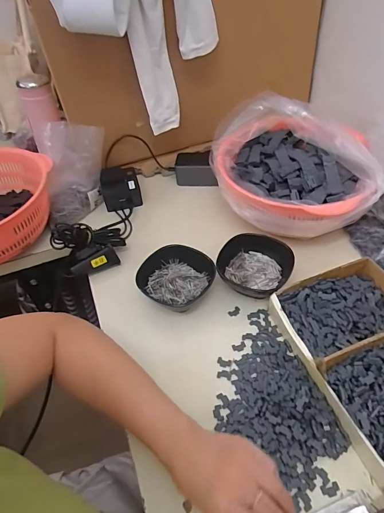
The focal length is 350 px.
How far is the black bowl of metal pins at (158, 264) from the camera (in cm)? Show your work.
Opposite edges: (148, 257), (203, 294)
Real size ≈ 10.5 cm
Size in pixels = √((203 - 148)² + (294 - 257)²) = 66 px
Distance from the camera = focal length · real size / size in pixels = 350 · 10.5 / 66 = 55.7 cm
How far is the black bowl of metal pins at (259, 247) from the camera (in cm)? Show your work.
Opposite edges: (215, 266), (294, 266)
Real size ≈ 12.1 cm
Size in pixels = 294 - 215 = 79 px
Distance from the camera = focal length · real size / size in pixels = 350 · 12.1 / 79 = 53.6 cm
